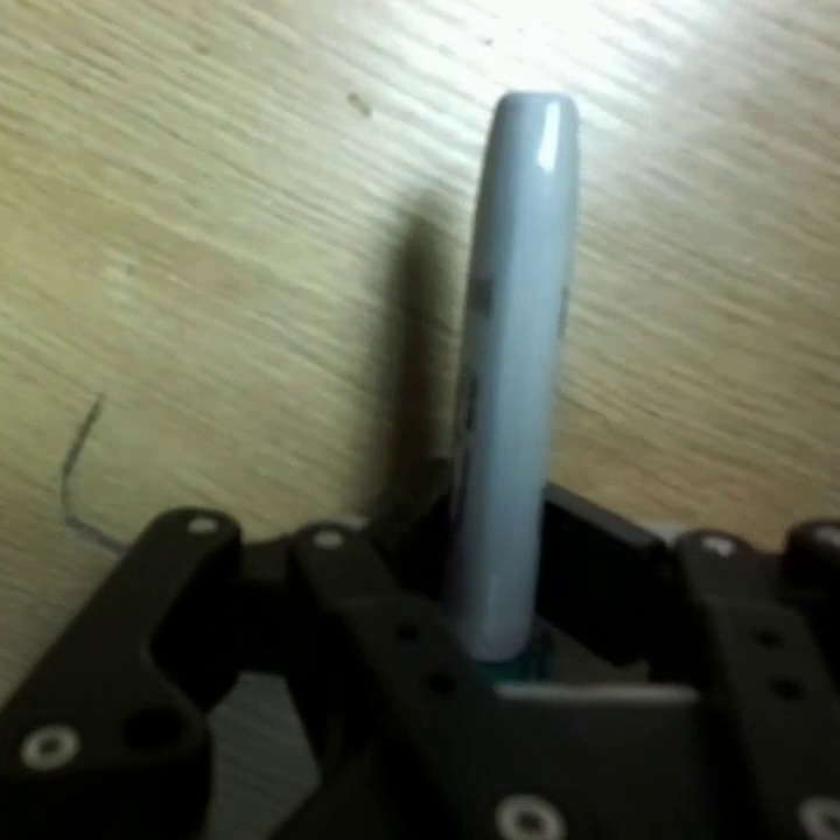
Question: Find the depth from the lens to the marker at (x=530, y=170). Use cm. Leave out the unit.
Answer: 12.5

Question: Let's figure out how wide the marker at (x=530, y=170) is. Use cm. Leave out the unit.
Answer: 1.4

